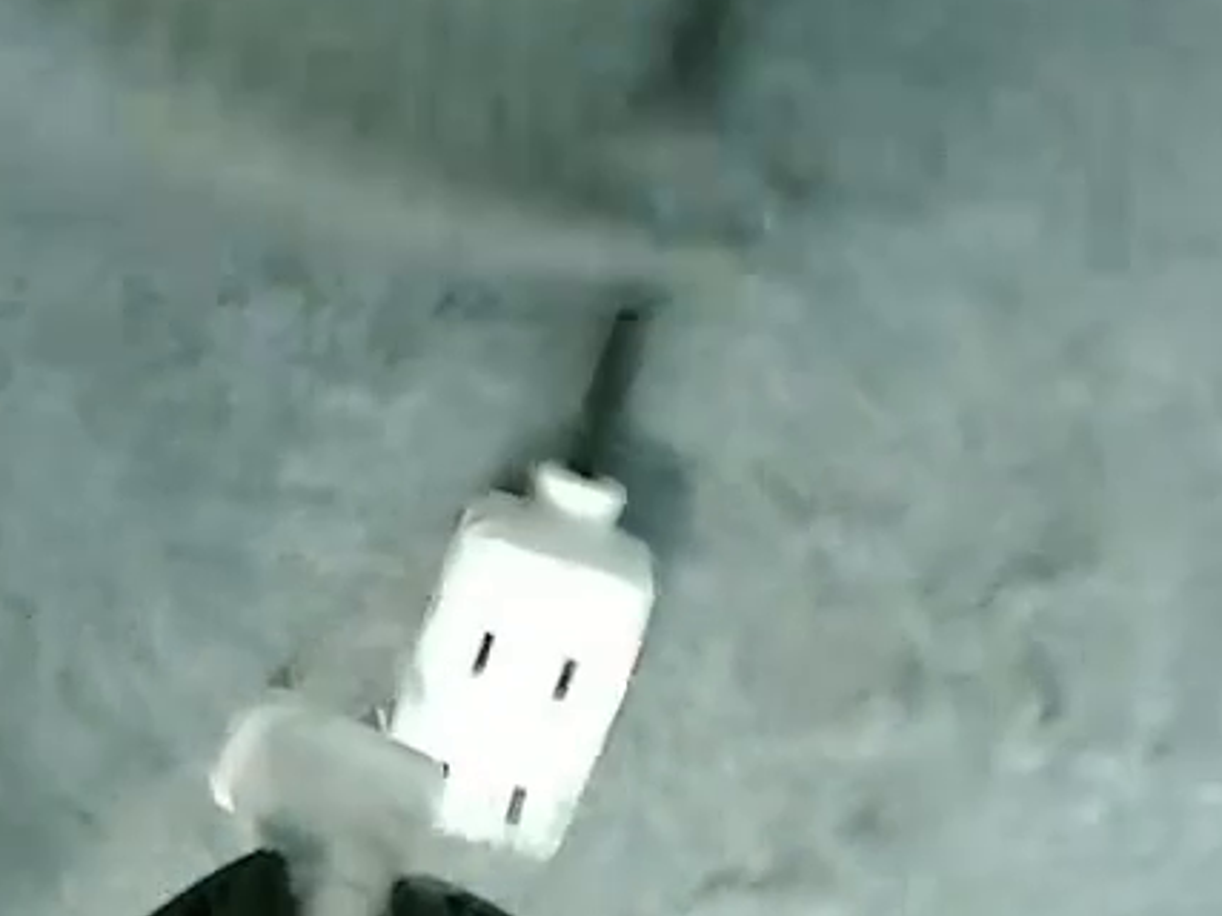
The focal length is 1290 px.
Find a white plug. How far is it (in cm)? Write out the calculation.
Position in the image: (516, 682)
Endpoints: (458, 834), (589, 479)
Apparent span = √((589 − 458)² + (834 − 479)²) = 378 px
True span ≈ 5.6 cm
Distance = focal length × true span / apparent span = 1290 × 5.6 / 378 = 19.1 cm
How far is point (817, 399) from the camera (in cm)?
18.2
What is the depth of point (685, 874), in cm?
21.8
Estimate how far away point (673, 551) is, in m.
0.193
